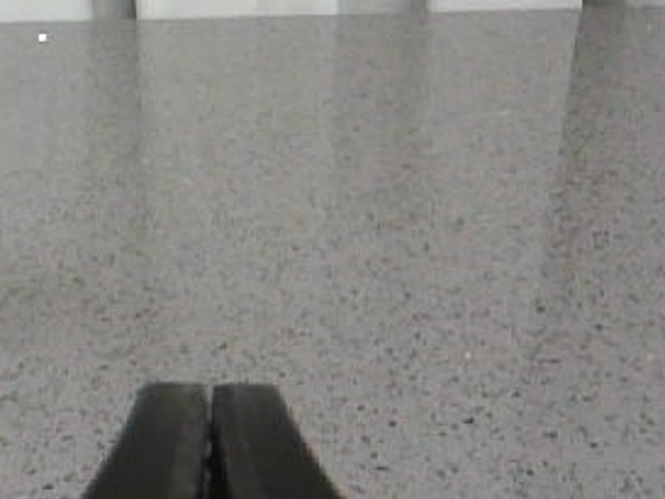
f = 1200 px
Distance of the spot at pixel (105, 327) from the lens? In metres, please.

About 0.395 m

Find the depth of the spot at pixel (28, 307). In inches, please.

About 16.0 in

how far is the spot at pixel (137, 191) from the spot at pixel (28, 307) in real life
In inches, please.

About 4.1 in

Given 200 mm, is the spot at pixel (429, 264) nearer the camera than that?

No

